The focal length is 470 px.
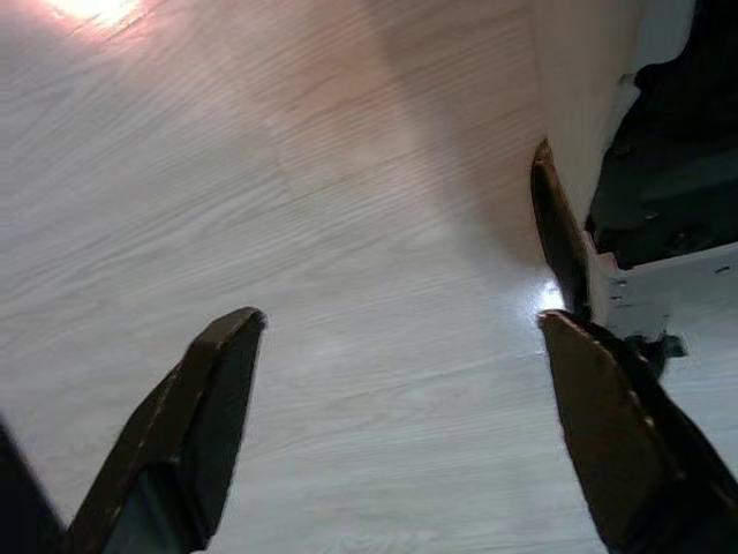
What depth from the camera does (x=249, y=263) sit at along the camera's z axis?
51.8cm

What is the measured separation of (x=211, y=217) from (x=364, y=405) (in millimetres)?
280

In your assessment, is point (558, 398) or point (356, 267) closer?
point (558, 398)

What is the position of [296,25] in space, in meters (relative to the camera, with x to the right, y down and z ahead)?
(-0.067, -0.222, 0.416)

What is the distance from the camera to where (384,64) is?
0.417m

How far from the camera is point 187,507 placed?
6.9cm

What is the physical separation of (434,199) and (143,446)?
16.28 inches

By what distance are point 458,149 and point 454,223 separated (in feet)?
0.233

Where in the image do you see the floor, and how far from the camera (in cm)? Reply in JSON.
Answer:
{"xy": [287, 290], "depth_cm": 52.2}

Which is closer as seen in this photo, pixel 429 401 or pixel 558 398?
pixel 558 398

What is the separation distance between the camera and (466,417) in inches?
21.54

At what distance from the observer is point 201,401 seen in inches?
2.84

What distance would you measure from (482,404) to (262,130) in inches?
14.84

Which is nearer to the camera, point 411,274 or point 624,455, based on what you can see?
point 624,455

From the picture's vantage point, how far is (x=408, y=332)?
1.715ft

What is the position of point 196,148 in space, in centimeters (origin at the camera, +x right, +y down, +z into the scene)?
(-17.9, -13.1, 47.8)

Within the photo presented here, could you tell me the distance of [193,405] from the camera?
0.234 feet

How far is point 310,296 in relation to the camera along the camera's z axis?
52.1 cm
